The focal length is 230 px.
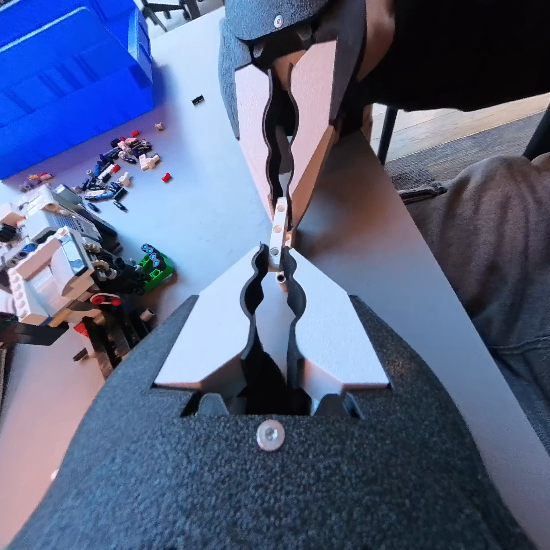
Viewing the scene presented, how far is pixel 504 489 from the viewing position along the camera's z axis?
4.17 inches

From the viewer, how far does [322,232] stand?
182 mm

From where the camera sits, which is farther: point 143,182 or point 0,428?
point 143,182

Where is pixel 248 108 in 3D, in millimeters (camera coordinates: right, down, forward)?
(-17, -108, 150)

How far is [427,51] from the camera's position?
18.4cm

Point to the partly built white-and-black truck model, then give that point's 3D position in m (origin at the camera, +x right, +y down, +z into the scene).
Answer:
[59, 267], at (-0.138, -0.005, 0.148)

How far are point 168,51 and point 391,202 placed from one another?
469 mm

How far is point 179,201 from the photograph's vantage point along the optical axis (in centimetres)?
23.6

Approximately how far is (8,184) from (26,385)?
324 mm

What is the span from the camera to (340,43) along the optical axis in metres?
0.123

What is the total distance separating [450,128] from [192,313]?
1.485 metres

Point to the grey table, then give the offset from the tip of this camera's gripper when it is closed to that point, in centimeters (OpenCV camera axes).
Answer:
(193, 214), offset (-7.9, -4.4, 7.1)

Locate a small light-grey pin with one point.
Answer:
(281, 280)

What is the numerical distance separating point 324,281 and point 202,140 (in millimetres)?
252

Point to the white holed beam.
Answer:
(278, 235)

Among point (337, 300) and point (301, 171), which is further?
point (301, 171)

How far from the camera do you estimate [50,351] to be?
19.9 cm

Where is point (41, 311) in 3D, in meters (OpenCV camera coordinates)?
(-0.145, 0.023, 0.143)

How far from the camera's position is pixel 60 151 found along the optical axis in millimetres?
336

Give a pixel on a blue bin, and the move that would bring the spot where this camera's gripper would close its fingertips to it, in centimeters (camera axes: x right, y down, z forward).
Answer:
[68,83], offset (-24.3, -21.1, 11.9)

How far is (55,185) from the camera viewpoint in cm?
30.4
